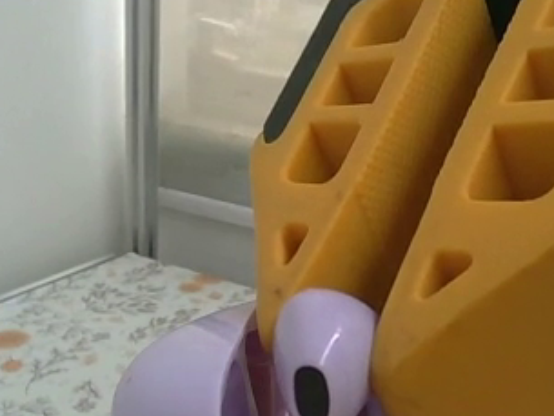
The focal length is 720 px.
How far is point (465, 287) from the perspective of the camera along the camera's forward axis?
0.069m

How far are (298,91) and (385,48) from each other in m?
0.015

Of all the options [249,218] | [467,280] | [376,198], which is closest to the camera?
[467,280]

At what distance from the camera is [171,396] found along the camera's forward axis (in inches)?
2.85

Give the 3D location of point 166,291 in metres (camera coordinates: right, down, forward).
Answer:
(-0.129, 0.100, 0.853)

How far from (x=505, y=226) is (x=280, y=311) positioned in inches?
1.01

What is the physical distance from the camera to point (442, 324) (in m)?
0.069

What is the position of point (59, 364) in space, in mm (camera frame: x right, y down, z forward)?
(-202, 146, 672)

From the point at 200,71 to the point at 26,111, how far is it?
0.233 metres

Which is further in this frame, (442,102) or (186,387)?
(442,102)

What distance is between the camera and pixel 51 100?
882 millimetres

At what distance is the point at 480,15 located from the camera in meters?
0.104

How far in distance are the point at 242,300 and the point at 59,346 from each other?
22.2 centimetres

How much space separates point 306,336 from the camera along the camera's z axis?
7.2 cm

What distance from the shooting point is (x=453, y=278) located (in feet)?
0.245

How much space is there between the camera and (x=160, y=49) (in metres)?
0.996

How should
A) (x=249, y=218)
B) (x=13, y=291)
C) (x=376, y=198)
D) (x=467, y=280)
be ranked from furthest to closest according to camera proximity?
1. (x=249, y=218)
2. (x=13, y=291)
3. (x=376, y=198)
4. (x=467, y=280)

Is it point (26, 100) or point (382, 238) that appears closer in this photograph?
point (382, 238)

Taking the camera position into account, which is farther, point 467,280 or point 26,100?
point 26,100

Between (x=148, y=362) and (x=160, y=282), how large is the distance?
813mm

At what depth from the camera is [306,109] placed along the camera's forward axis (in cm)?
10.4

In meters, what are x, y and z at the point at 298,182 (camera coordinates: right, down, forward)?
(0.003, -0.003, 0.099)

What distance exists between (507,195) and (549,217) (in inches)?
0.55
